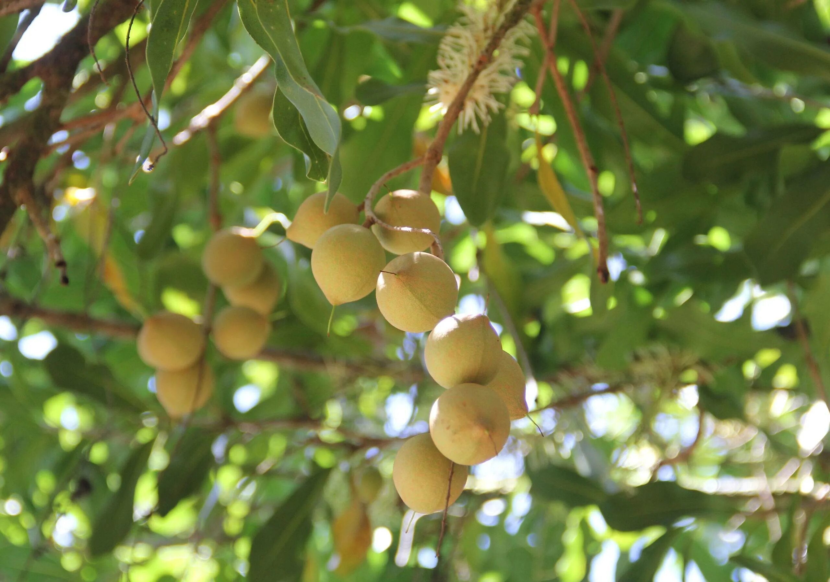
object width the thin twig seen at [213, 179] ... 0.5 cm.
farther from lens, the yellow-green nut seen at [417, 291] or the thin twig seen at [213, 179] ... The thin twig.
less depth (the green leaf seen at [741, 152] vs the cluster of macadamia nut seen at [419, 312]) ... The cluster of macadamia nut.
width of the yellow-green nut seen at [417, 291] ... 2.8 cm.
